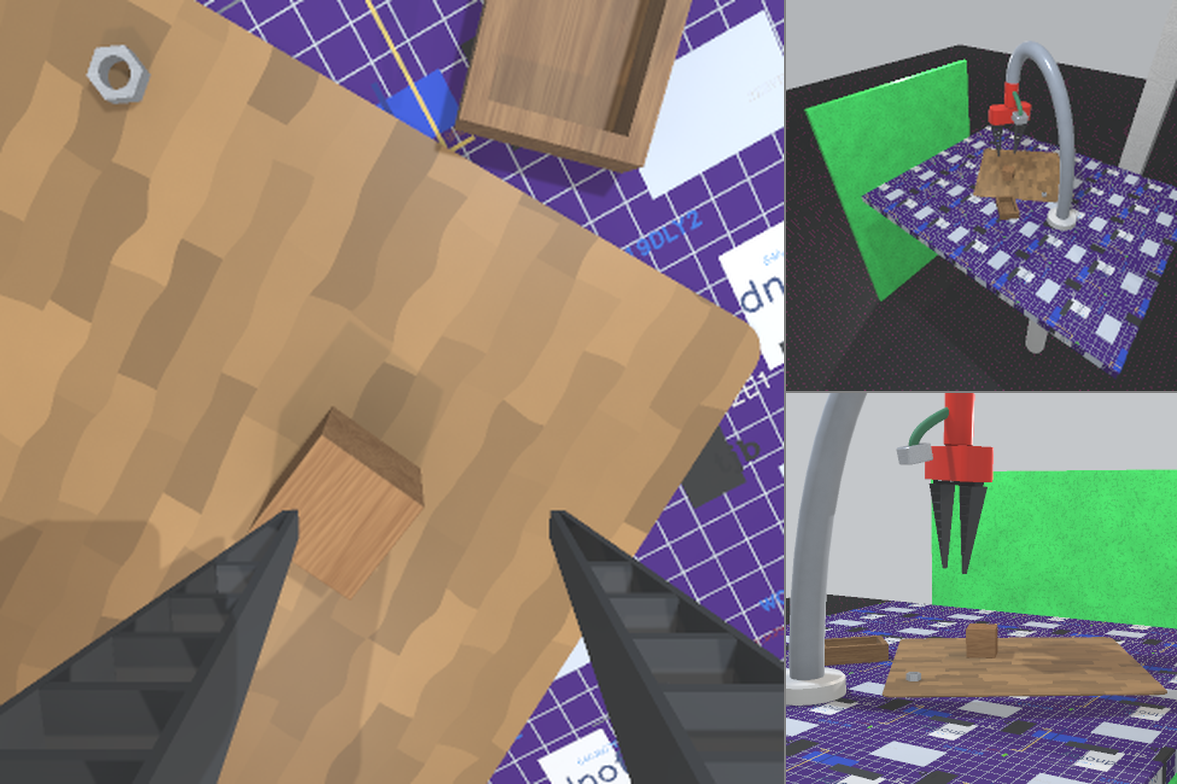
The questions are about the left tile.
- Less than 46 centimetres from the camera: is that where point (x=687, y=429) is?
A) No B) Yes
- B) Yes
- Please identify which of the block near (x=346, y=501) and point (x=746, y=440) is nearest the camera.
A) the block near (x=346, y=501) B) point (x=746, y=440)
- A) the block near (x=346, y=501)
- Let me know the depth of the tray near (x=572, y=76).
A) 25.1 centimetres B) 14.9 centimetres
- A) 25.1 centimetres
